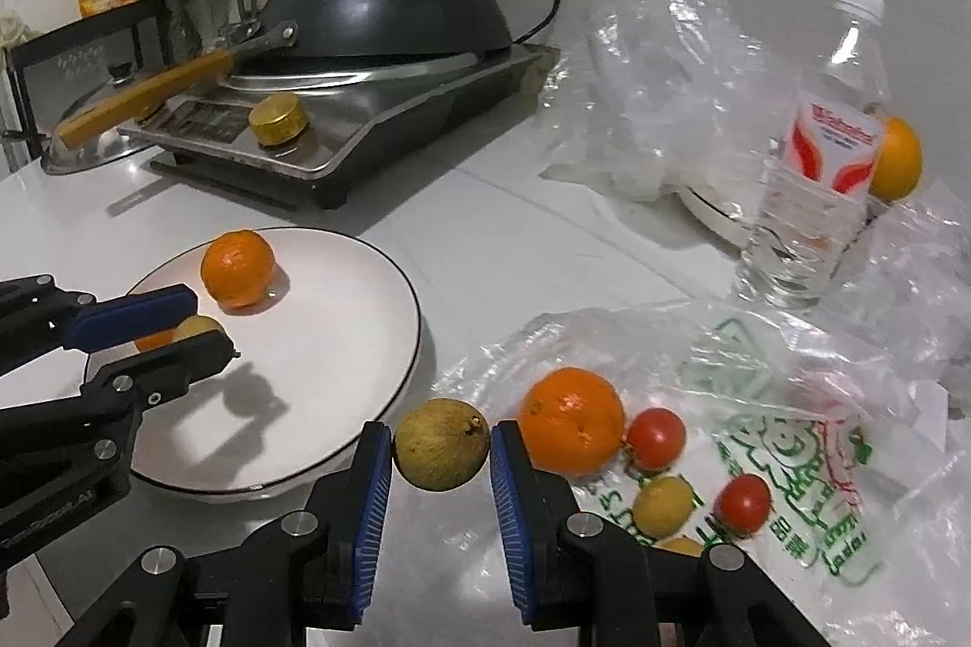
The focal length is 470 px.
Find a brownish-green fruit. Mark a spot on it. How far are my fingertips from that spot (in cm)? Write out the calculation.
Where the fingertips would meet: at (443, 440), depth ~ 12.9 cm
Brownish-green fruit: at (440, 444), depth ~ 11.4 cm
Forward = object depth - fingertip depth = 11.4 - 12.9 = -1.5 cm
Right of the fingertips ~ -0.1 cm
Down from the fingertips ~ -0.3 cm
Total distance = sqrt(forward**2 + right**2 + down**2) = sqrt((-1.5)**2 + (-0.1)**2 + (-0.3)**2) = 1.5 cm
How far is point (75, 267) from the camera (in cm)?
30.8
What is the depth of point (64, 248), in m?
0.330
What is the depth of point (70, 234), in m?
0.349
